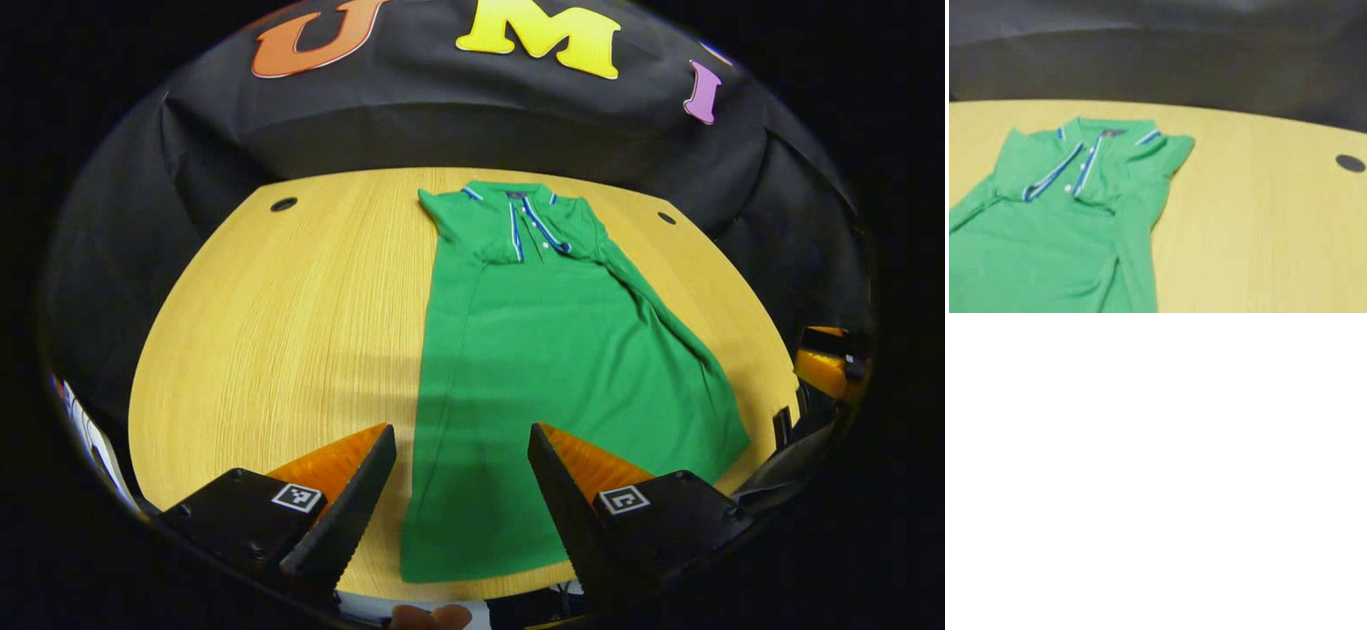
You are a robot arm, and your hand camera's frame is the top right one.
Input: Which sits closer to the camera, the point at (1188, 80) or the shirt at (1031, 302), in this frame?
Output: The shirt at (1031, 302)
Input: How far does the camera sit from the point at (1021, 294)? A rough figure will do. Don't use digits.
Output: Two hundred ninety-one millimetres
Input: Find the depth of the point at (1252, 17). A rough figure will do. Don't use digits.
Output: Five hundred sixty-seven millimetres
